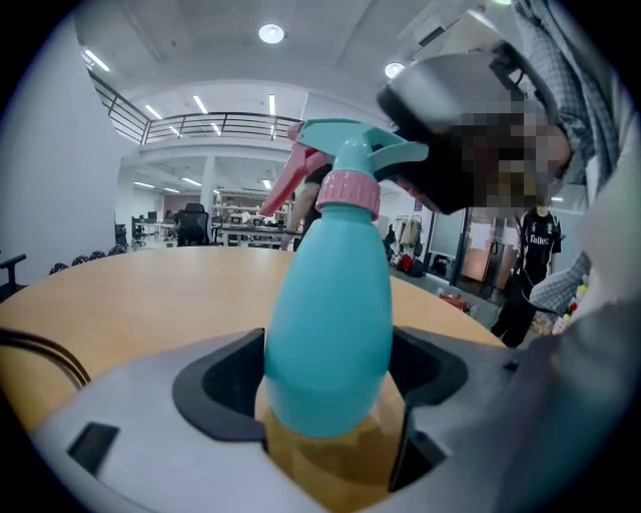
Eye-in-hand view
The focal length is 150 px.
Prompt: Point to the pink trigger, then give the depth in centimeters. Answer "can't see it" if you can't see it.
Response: (x=284, y=184), 10.3 cm

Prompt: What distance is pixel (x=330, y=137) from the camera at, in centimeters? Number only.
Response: 8.8

